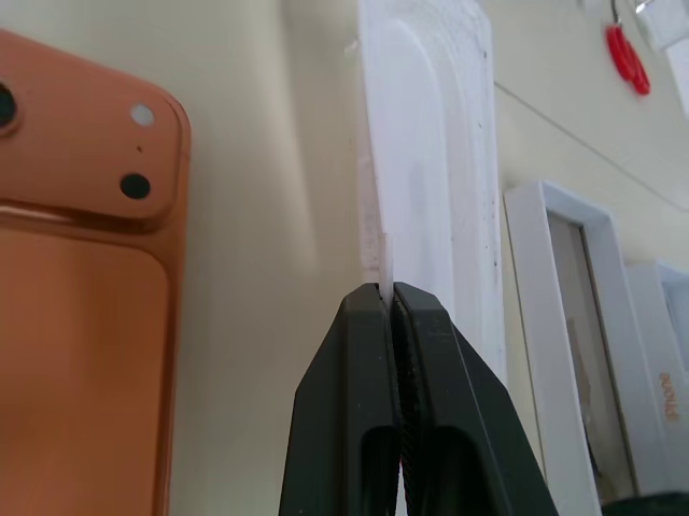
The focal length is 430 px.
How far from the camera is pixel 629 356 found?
0.268m

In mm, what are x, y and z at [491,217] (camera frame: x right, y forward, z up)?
(62, 179, 18)

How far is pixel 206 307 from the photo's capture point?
12.0 centimetres

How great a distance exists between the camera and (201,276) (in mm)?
122

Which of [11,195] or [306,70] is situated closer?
[11,195]

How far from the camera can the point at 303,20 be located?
18.4 centimetres

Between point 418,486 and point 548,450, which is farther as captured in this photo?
point 548,450

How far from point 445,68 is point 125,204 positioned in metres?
0.124

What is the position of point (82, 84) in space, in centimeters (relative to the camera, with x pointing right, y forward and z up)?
(-6.5, 10.4, 4.4)

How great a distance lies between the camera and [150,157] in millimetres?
111

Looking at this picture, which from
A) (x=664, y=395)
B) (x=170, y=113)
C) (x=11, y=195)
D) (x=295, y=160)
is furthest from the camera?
(x=664, y=395)

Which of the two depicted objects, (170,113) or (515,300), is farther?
(515,300)

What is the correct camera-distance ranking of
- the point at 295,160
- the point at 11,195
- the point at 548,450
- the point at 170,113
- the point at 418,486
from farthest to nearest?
the point at 548,450, the point at 295,160, the point at 170,113, the point at 11,195, the point at 418,486

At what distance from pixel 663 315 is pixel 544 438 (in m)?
0.153

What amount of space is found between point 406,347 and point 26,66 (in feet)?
0.352

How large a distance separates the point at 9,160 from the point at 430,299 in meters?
0.096

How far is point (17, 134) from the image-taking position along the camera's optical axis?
94 millimetres

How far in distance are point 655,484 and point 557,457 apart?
0.117 meters

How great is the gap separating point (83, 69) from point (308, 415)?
103 millimetres

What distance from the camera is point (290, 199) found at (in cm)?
15.3

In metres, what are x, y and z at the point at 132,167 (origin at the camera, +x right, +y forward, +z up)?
(-0.054, 0.107, 0.024)

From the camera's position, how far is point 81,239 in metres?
0.099

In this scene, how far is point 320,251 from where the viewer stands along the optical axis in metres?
0.153
